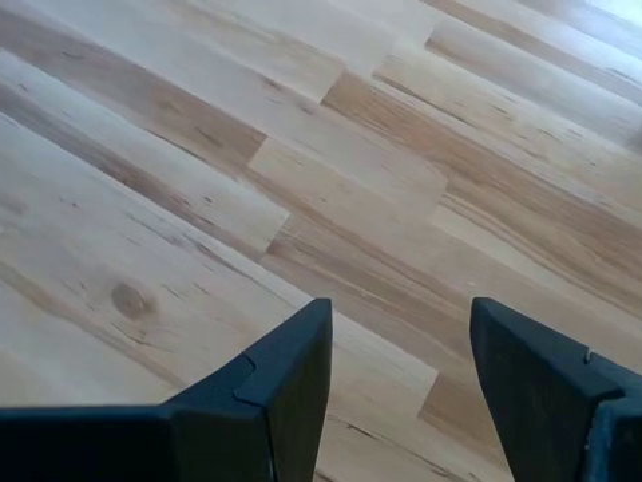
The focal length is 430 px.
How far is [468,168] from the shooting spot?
320 mm

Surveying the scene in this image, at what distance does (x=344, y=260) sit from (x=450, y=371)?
0.104m

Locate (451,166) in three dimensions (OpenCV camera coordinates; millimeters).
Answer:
(100, -57, 322)

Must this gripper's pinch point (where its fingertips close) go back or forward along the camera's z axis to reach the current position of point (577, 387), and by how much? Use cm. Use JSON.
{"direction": "back", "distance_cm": 4.8}

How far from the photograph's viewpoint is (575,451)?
0.194ft

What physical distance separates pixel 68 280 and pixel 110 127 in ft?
0.393

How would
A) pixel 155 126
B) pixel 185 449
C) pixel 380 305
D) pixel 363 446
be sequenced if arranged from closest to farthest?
1. pixel 185 449
2. pixel 363 446
3. pixel 380 305
4. pixel 155 126

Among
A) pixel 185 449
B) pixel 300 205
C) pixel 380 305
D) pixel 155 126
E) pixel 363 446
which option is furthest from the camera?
pixel 155 126

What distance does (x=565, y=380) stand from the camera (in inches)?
2.43

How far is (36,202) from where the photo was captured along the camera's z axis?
1.105ft

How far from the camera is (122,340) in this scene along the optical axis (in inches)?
11.89

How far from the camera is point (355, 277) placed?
30.2cm

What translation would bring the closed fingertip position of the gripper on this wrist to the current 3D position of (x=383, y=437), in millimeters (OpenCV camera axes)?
(17, 106, 164)

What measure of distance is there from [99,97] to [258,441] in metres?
0.374

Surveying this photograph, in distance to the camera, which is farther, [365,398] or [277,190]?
[277,190]

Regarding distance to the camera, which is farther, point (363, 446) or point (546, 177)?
point (546, 177)

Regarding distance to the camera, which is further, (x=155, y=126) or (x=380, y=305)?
(x=155, y=126)

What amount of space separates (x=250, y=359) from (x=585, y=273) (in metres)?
0.295

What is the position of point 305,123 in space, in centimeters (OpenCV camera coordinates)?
(-1.1, -9.1, 34.1)

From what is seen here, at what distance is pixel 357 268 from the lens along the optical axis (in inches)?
11.98

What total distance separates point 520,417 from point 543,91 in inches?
13.10

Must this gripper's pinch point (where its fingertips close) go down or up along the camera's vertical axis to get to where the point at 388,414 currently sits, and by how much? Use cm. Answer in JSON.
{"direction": "down", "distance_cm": 9.3}

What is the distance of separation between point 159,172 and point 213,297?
0.106m

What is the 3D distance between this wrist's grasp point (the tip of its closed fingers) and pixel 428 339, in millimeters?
192

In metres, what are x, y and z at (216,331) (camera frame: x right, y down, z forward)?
(-0.069, 0.060, 0.299)

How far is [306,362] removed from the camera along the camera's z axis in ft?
0.245

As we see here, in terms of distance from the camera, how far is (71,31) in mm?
382
